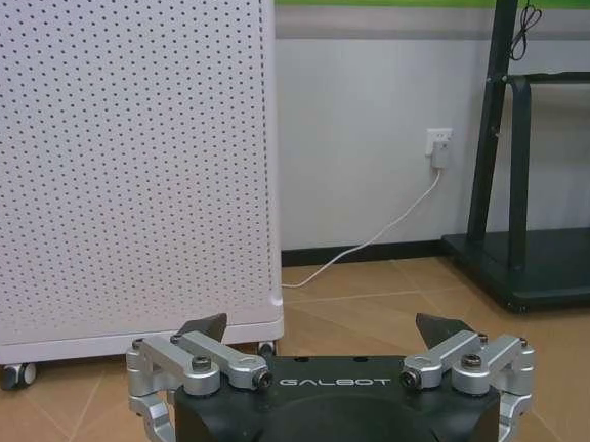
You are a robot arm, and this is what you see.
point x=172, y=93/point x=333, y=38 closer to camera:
point x=172, y=93
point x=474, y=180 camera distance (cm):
122.8
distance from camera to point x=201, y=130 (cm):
69.2
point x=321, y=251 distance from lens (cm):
132.3
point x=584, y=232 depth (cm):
133.6
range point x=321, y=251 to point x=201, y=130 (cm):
72.4
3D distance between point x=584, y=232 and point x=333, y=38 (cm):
105.0
